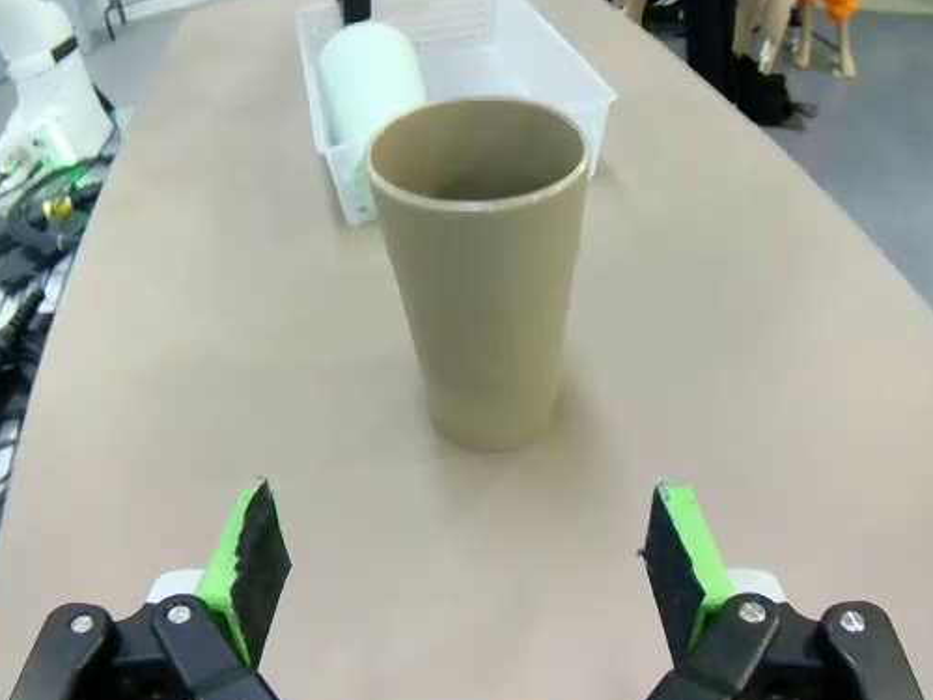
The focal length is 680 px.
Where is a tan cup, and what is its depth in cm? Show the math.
Pixel: (480, 297)
Endpoints: (394, 274), (573, 274)
Span in pixels = 573 - 394 = 179 px
Physical span ≈ 7.2 cm
Distance = focal length · physical span / span in pixels = 680 · 7.2 / 179 = 27.4 cm
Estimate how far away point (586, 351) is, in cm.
38.2
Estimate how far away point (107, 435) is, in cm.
35.7
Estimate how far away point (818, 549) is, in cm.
27.9
